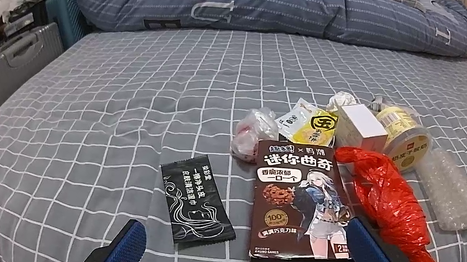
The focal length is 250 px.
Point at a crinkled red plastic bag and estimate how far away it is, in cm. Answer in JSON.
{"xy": [388, 201], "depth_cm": 21.4}
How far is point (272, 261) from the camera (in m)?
0.18
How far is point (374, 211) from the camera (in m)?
0.22
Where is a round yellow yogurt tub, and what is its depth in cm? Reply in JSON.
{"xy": [404, 139], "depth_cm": 26.4}
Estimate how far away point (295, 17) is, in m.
0.74
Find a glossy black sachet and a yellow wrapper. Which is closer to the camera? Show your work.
Glossy black sachet: at (194, 199), depth: about 26.5 cm
Yellow wrapper: at (312, 125), depth: about 37.2 cm
Depths: 26.5 < 37.2
Answer: glossy black sachet
